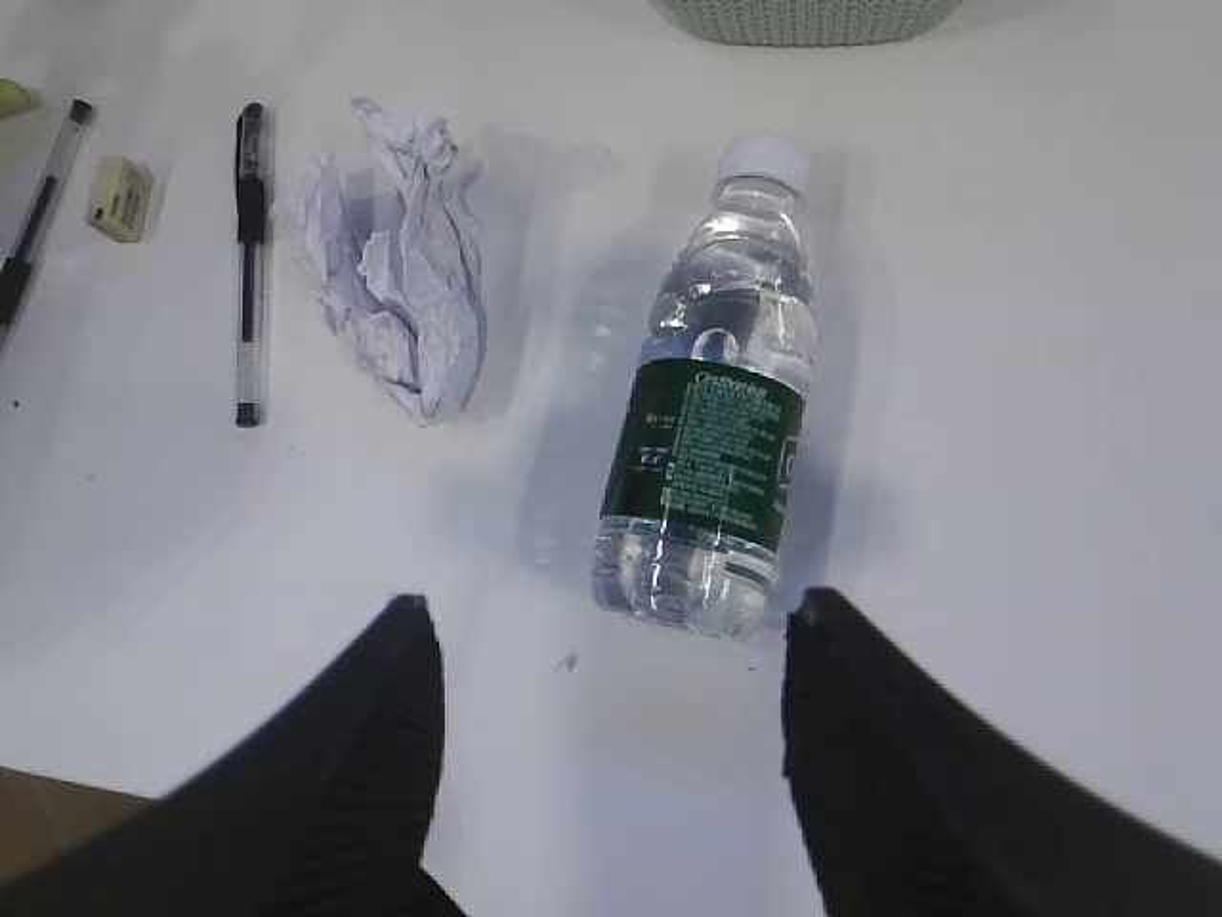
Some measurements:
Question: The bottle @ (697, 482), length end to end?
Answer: 6.9 in

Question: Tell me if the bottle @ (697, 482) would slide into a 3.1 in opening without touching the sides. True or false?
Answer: True

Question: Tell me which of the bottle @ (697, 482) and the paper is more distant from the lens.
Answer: The paper

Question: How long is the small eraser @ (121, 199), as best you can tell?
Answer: 1.4 in

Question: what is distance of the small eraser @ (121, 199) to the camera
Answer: 16.3 in

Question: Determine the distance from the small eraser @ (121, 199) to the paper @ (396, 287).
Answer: 6.1 in

